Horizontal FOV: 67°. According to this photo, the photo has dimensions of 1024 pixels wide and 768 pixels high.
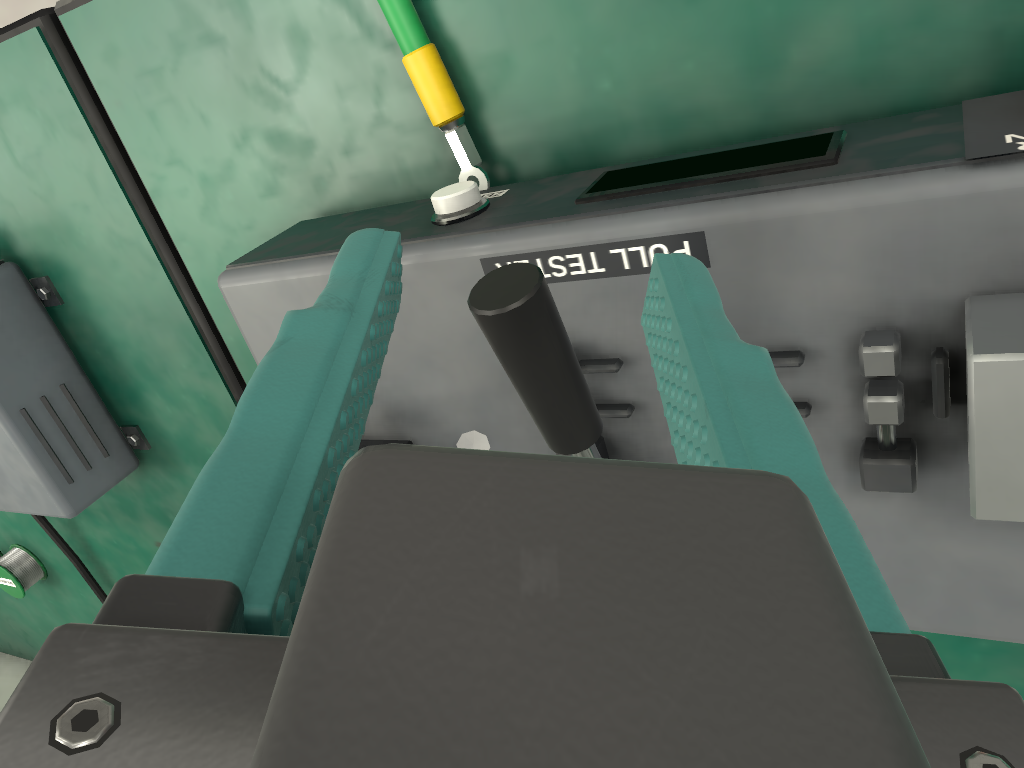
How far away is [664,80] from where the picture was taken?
1.073 feet

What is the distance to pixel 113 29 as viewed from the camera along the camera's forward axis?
0.44m

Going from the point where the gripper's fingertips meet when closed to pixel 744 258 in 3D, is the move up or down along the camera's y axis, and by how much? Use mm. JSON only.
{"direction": "up", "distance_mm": 21}

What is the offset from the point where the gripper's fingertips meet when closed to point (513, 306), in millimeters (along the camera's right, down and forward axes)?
(-2, 0, 65)

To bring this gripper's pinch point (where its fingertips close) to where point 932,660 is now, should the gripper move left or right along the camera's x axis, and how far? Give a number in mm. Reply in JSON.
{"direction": "right", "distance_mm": 39}

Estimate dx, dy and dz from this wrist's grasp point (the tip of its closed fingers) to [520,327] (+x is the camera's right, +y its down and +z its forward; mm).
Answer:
(0, 6, 70)

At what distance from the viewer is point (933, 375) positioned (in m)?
0.26

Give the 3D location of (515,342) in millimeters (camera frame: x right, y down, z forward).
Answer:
(1, -13, 241)

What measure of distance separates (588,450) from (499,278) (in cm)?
7.7

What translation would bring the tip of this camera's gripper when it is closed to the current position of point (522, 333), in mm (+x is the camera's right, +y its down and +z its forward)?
(0, 8, 72)

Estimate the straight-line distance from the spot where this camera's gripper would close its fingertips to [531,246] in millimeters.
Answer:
141

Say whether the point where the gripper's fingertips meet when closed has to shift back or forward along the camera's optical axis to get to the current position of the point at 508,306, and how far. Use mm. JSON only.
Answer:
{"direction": "forward", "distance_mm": 66}

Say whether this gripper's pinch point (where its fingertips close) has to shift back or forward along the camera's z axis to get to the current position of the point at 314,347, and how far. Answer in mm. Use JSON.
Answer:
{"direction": "back", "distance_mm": 48}

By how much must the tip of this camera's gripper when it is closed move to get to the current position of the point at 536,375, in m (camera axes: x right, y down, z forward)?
(0.005, 0.020, 0.083)

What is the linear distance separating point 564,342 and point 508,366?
0.02 metres

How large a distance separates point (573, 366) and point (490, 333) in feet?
0.11

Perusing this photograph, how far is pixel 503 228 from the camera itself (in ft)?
1.03

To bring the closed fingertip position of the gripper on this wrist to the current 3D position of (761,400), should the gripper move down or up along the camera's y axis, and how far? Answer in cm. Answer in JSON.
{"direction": "down", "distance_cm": 2.6}

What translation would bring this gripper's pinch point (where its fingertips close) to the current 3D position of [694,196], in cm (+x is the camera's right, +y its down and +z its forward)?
(6.2, -4.4, 10.7)

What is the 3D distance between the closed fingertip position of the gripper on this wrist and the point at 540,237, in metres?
0.14
